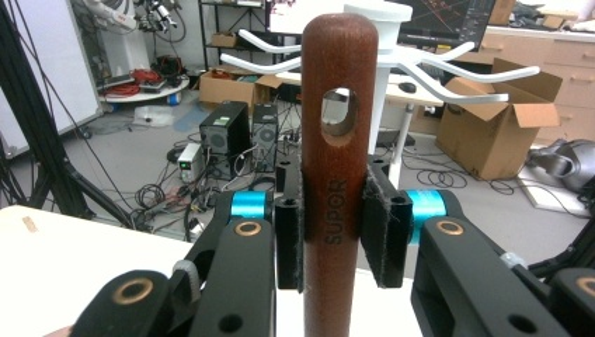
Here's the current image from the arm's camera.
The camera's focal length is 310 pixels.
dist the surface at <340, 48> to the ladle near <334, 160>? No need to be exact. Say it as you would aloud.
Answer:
twenty-nine millimetres
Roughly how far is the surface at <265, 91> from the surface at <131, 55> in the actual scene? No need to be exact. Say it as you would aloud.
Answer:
one thousand two hundred eight millimetres
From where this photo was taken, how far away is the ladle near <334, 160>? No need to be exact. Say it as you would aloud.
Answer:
eighty-five millimetres
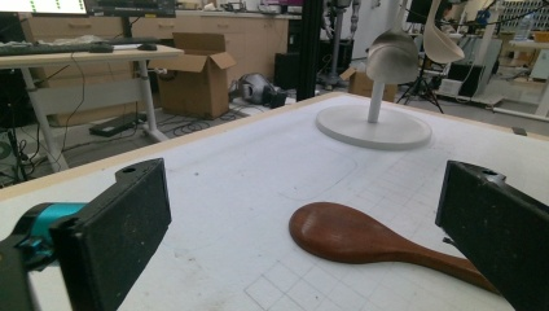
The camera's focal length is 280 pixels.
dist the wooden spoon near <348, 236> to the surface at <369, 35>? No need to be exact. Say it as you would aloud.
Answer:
four thousand nine hundred seven millimetres
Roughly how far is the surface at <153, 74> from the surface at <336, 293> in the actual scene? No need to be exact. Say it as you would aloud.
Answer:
two thousand five hundred sixty-six millimetres
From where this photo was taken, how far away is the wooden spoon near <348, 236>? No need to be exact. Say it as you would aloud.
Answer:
two hundred forty-six millimetres
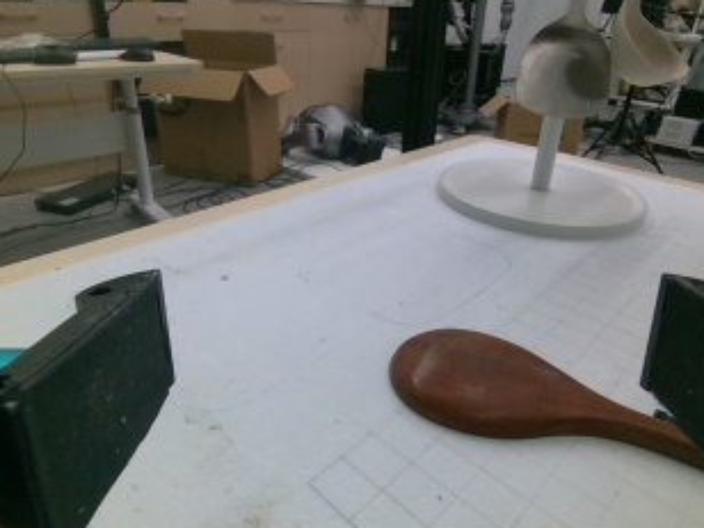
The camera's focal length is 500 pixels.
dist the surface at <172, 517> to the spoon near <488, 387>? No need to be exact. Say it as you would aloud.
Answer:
one hundred fifty millimetres
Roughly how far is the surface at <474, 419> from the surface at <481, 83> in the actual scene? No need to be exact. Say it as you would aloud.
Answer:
four thousand one hundred sixty-seven millimetres
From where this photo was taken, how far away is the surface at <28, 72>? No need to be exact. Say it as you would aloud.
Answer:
one thousand two hundred twenty-eight millimetres
